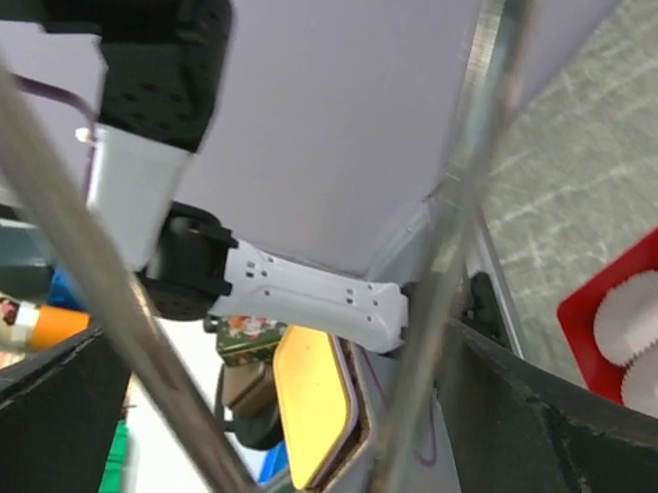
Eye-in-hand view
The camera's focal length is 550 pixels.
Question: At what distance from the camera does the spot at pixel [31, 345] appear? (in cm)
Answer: Approximately 260.3 centimeters.

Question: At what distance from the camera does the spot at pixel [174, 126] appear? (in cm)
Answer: Approximately 29.1 centimeters.

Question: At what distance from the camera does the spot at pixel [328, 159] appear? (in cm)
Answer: Approximately 79.5 centimeters.

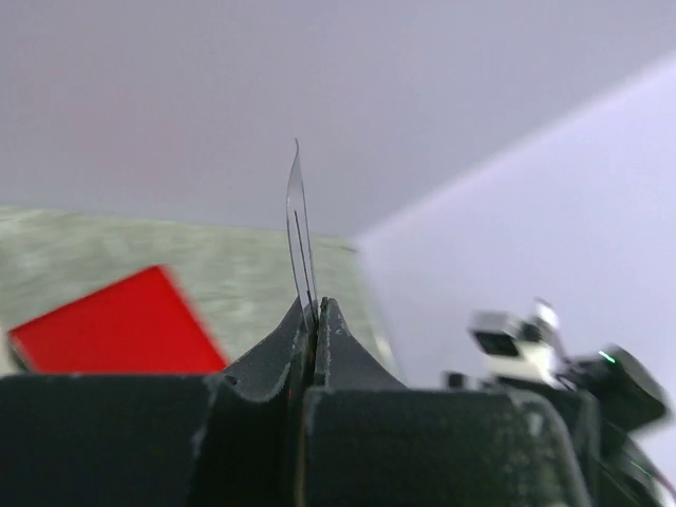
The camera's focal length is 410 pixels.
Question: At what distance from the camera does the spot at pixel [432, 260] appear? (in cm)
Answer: Approximately 96.5 centimeters.

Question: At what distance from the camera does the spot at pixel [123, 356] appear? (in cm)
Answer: Approximately 50.8 centimeters.

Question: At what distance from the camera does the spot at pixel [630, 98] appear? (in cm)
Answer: Approximately 74.4 centimeters.

